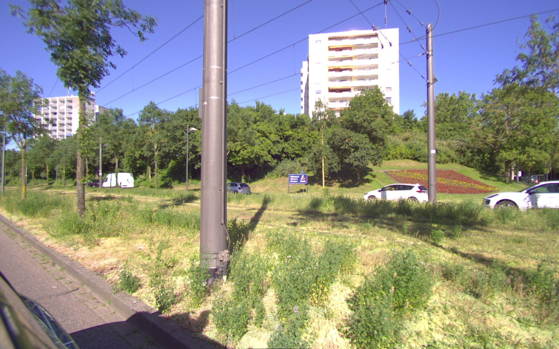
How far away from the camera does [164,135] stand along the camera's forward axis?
92.2ft

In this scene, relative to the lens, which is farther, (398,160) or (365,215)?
(398,160)

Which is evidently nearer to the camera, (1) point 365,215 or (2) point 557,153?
(1) point 365,215

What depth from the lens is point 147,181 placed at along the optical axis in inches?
2197

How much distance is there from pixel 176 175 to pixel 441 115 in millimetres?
52997

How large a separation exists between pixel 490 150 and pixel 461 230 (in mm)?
39854

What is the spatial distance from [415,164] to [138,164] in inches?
1878

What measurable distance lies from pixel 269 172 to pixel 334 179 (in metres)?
9.41

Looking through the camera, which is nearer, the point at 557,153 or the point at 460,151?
the point at 557,153

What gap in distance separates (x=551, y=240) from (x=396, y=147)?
1375 inches

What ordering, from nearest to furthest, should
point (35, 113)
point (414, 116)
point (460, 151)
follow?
point (35, 113) < point (460, 151) < point (414, 116)

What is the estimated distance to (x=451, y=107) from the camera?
57.7 m

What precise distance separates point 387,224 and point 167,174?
5345 cm

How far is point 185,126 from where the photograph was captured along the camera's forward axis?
4298cm

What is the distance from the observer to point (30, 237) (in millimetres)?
6988

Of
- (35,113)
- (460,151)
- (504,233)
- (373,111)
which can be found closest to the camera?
(504,233)

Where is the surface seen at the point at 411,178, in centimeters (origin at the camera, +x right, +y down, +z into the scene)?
(1518, 54, 3241)

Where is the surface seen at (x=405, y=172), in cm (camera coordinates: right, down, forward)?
(1560, -11, 3482)

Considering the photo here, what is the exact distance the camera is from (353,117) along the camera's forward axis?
2860cm

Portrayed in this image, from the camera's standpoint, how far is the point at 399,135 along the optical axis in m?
42.5

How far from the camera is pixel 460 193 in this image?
27082 mm

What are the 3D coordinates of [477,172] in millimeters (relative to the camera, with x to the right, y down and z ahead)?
(24803, -117, 35516)

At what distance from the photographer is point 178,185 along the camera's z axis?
160 ft
